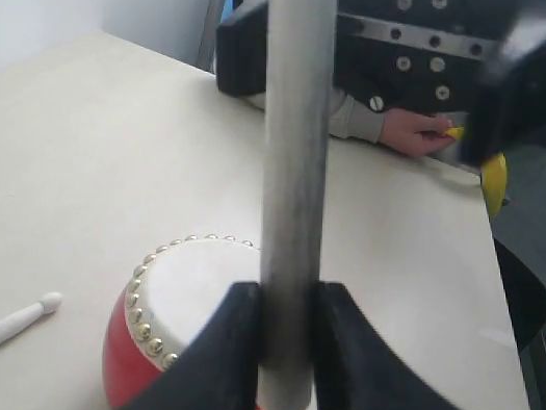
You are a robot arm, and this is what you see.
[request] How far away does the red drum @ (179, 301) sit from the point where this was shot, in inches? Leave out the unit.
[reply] 12.2
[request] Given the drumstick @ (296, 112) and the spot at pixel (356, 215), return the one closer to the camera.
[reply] drumstick @ (296, 112)
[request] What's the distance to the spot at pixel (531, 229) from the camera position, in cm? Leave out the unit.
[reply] 253.4
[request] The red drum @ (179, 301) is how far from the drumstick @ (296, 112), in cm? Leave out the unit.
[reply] 22.4
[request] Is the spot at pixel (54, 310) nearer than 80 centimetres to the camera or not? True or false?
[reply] True.
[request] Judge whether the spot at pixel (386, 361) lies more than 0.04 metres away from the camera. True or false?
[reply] True.
